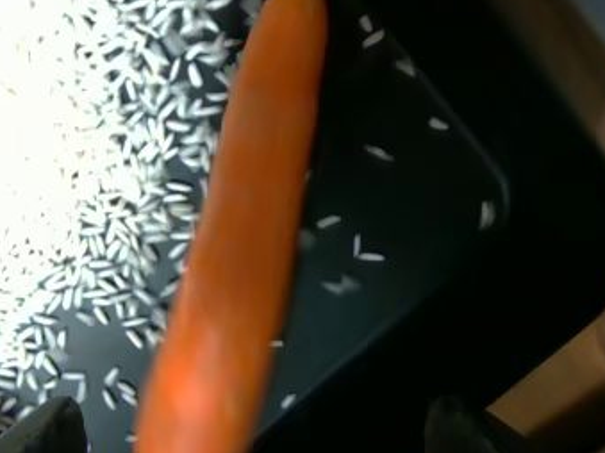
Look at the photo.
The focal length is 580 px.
Checking: how far is pixel (91, 305) from my camera right now? Give it in cm. Number only.
Answer: 16.3
Checking: how far is pixel (193, 59) from my camera right now? Give it in cm. Number only.
Answer: 14.9
Checking: how far is pixel (43, 241) from my camera right now? Give it in cm. Number only.
Answer: 15.6
Checking: how far is pixel (91, 154) from my camera right now? Give it in cm. Number only.
Answer: 15.1
Checking: how far is pixel (81, 170) from my camera right now? Give it in cm. Number only.
Answer: 15.2
Checking: how far is pixel (234, 136) from my camera right now? Give it in cm. Number only.
Answer: 14.3
Please report the distance between the lens and pixel (425, 113). Give it in cm. Number only.
Answer: 16.4
What's the straight distance from pixel (234, 136) over to pixel (91, 154)? Give it in cm. Number only.
Answer: 4.0
